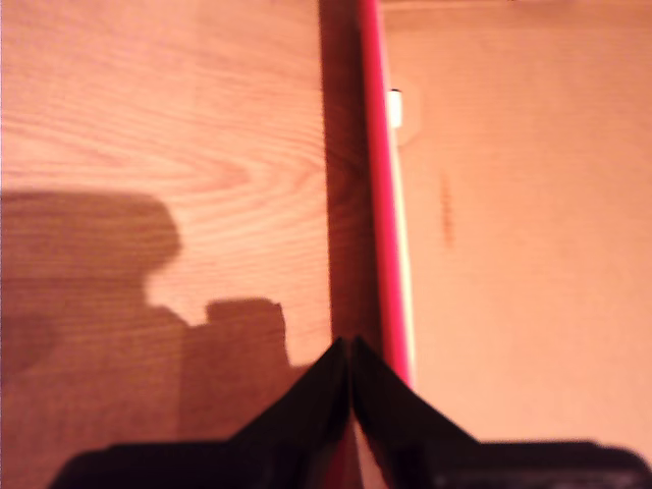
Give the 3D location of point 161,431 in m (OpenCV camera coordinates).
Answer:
(-0.064, 0.064, 0.167)

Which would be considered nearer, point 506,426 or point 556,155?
point 506,426

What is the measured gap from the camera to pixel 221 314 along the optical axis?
189 mm

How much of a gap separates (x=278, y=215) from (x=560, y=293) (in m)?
0.136

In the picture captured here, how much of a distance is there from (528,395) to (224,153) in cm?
17.2

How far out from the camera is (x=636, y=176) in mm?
233

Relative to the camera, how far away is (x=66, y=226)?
0.561ft

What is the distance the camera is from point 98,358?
0.164m

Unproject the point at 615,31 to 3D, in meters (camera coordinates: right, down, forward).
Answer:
(0.155, -0.124, 0.257)

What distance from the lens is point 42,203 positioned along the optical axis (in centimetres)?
17.0

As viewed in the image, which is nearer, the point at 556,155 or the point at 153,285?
the point at 153,285

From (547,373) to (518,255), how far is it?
0.055m

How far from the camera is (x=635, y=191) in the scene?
0.758 ft

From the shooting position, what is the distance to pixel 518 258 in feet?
0.717

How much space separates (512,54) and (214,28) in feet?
0.515

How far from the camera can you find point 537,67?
24.9 centimetres

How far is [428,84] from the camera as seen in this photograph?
0.245 meters

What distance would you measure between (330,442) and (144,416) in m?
0.100

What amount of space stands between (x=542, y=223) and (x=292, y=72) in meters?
0.148

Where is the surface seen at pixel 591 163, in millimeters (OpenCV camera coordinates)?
(128, -46, 234)
